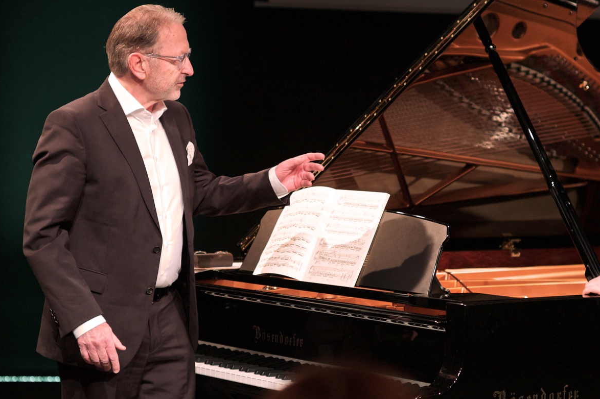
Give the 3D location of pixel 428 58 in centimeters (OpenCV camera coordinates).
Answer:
(38, -42, 298)

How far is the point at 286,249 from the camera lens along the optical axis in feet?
9.81

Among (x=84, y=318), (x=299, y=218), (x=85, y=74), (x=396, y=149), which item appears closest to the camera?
(x=84, y=318)

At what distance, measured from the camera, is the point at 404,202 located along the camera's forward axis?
149 inches

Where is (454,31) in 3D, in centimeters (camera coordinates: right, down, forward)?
(46, -50, 295)

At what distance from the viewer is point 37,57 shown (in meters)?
5.42

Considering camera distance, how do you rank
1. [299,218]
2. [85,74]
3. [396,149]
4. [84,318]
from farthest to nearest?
[85,74] → [396,149] → [299,218] → [84,318]

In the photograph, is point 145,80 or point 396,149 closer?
point 145,80

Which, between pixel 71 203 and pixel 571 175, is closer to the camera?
pixel 71 203

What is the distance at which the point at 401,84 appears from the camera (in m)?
3.04

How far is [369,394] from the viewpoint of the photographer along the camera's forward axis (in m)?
0.74

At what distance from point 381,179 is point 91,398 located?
150cm

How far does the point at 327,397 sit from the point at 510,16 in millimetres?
2660

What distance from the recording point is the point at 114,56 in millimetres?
2790

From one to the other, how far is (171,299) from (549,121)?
1704mm

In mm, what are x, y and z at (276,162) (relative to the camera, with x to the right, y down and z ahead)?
(-131, -204, 5581)

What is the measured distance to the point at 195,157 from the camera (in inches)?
124

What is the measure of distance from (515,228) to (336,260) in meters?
1.39

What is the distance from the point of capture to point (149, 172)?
2.79 m

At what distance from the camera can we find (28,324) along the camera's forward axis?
546cm

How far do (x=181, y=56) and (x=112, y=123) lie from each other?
10.5 inches

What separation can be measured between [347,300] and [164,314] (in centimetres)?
63

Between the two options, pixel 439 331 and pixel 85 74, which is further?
pixel 85 74
